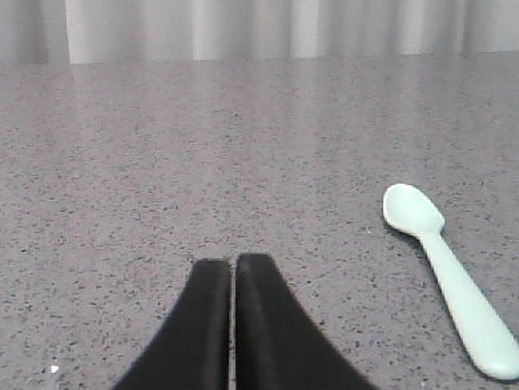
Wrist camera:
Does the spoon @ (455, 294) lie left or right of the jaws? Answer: right
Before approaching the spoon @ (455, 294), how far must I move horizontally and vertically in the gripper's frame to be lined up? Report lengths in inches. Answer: 4 to the right, 4 down
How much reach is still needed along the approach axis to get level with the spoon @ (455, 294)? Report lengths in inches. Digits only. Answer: 6
